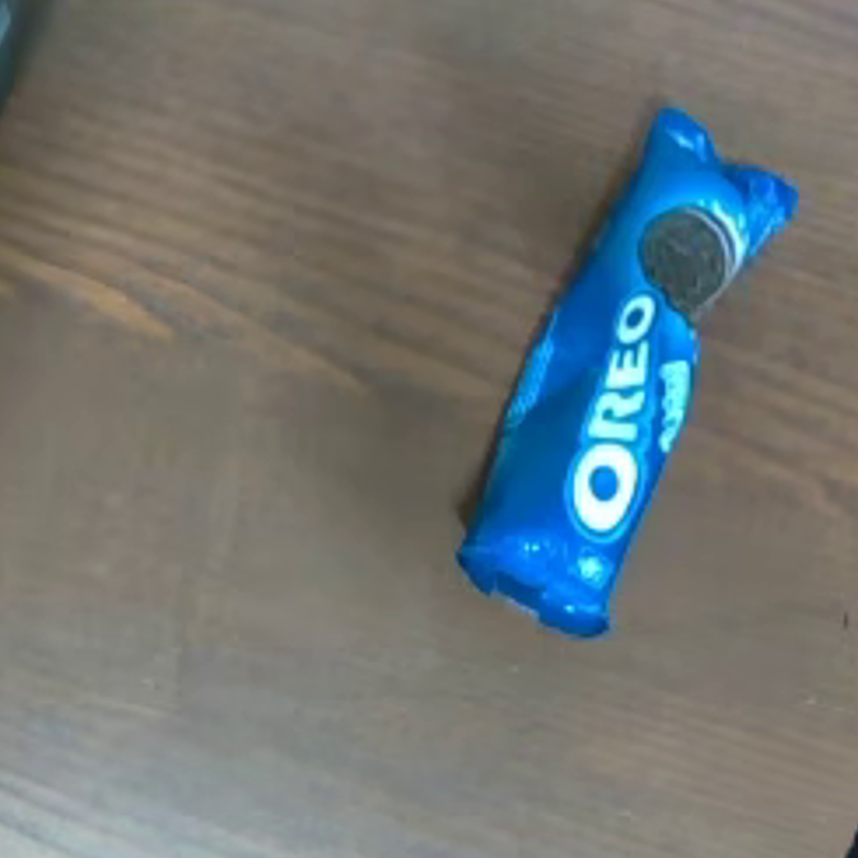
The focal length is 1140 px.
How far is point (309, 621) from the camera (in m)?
0.396
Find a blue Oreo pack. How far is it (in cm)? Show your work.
Location: (600, 400)
Edges: (542, 336), (689, 402)
Size in pixels = sqrt((689 - 542)**2 + (402 - 336)**2) = 161 px
Actual size ~ 5.7 cm
Depth = focal length * actual size / size in pixels = 1140 * 5.7 / 161 = 40.4 cm
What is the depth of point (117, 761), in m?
0.383
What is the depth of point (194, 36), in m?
0.459
